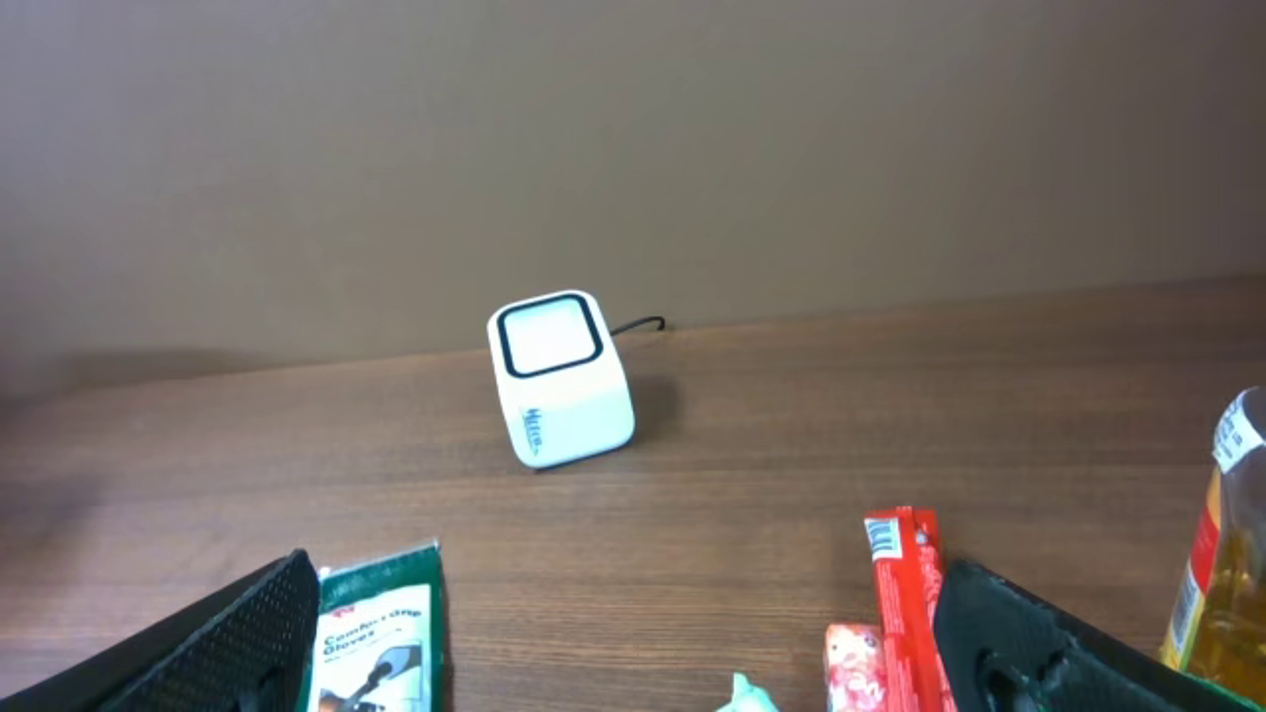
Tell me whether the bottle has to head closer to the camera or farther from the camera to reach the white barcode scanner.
farther
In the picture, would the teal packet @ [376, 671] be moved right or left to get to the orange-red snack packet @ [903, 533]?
right
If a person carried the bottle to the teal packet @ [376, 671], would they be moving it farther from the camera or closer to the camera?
farther
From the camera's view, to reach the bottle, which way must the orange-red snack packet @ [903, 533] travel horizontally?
right
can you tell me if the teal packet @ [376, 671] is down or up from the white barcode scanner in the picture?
down
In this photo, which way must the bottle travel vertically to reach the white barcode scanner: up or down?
up
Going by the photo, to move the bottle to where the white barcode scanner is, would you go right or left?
left
